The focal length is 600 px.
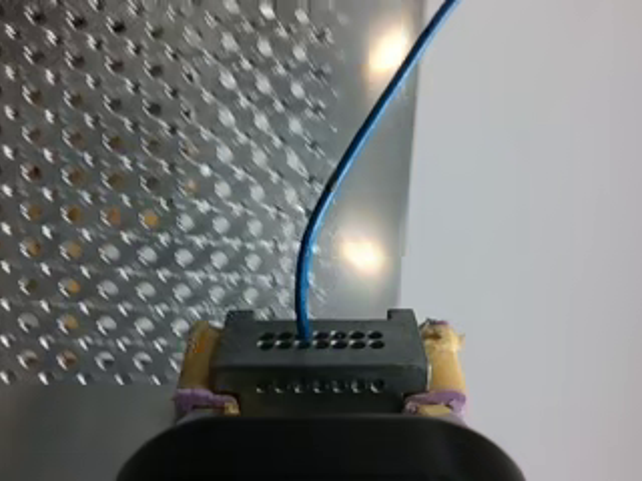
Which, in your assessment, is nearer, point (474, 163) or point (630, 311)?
point (474, 163)

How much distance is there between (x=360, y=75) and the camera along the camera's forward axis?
0.362m

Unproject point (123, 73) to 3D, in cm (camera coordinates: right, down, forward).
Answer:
(-10.8, -9.1, 33.2)

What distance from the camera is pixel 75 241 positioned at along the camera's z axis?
1.094 ft

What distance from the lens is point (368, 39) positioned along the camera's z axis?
36.1 centimetres

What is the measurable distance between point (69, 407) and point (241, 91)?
20.4 centimetres

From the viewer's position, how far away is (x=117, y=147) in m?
0.334

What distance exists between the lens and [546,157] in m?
0.396

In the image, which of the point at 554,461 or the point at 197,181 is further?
the point at 554,461

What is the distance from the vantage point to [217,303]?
35.4cm

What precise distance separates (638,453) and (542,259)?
165 mm

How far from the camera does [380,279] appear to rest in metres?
0.375

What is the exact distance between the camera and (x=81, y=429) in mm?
341

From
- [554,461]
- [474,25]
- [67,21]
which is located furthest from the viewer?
[554,461]

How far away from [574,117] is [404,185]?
0.125 metres

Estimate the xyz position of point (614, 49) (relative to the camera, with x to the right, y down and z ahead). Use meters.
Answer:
(0.191, -0.125, 0.400)

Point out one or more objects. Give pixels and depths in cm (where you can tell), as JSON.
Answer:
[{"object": "table", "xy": [89, 201], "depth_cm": 33.3}, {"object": "connector", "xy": [313, 369]}]

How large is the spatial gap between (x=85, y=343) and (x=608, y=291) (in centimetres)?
33.9
